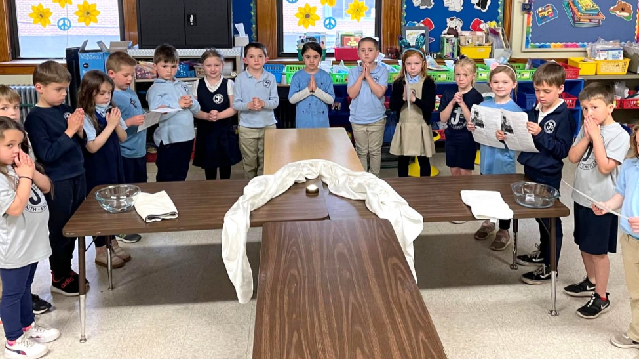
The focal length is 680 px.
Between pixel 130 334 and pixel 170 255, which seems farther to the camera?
pixel 170 255

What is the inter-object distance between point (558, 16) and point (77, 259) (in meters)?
5.00

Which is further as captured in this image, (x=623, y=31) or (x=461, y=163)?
(x=623, y=31)

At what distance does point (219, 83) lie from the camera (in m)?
4.73

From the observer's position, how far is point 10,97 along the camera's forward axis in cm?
310

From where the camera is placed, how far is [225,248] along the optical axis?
2.83 metres

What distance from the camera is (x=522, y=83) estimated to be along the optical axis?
638cm

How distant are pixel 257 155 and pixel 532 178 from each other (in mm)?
2112

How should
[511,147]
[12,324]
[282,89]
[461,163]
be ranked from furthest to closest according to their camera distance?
[282,89]
[461,163]
[511,147]
[12,324]

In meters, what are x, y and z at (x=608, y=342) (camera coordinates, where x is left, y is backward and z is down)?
(-1.28, -3.00, 0.72)

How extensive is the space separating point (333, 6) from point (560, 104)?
11.5 ft

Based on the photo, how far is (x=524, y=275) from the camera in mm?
3651

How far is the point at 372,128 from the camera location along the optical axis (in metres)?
4.92

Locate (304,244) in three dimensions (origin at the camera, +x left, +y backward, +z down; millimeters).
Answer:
(56, -2546, 242)

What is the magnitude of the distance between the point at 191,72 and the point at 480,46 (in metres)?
2.69

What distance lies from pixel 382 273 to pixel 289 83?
3.94 metres

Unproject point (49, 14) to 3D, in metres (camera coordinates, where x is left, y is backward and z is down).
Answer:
(2.51, -6.41, -1.54)

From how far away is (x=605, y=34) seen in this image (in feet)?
22.0

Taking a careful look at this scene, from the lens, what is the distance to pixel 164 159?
4408 millimetres

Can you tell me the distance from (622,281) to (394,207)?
1563mm

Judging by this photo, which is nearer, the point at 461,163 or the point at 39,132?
the point at 39,132

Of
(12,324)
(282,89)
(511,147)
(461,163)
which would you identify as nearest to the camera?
(12,324)

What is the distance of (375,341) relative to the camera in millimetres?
1861
